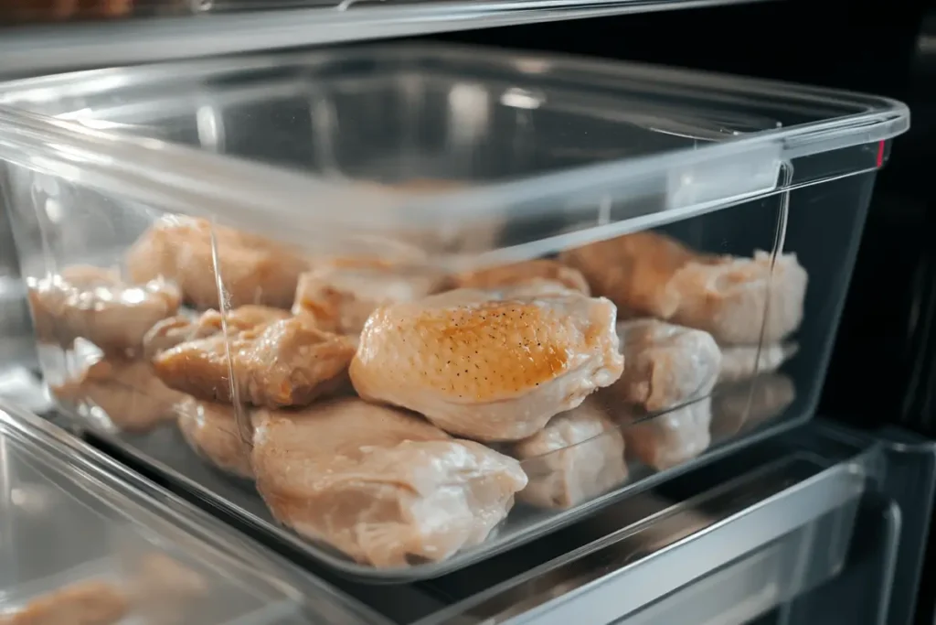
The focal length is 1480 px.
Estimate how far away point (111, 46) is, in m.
0.407
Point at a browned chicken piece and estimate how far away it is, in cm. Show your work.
Position in the image: (380, 481)
Endpoints: (252, 456), (509, 508)
Size in pixels = sqrt((509 - 252)^2 + (508 - 456)^2) = 262 px
Physical size ≈ 8.5 cm
Depth = focal length * physical size / size in pixels = 1480 * 8.5 / 262 = 48.0 cm
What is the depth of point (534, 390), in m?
0.485
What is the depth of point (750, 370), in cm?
57.8
